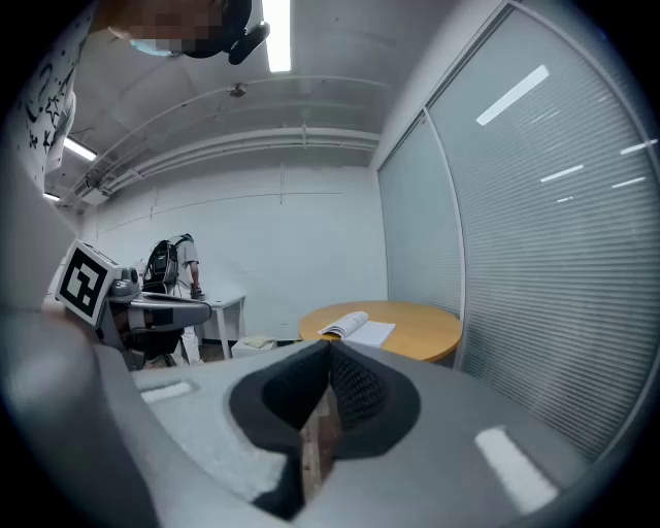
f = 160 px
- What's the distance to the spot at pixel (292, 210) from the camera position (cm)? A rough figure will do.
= 214
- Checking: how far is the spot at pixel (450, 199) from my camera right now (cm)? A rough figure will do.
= 91
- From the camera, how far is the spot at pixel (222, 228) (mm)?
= 2014
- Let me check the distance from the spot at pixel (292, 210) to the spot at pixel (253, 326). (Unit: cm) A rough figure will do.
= 175
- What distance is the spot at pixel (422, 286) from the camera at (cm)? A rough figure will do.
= 127
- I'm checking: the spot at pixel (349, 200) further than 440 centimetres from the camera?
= No.
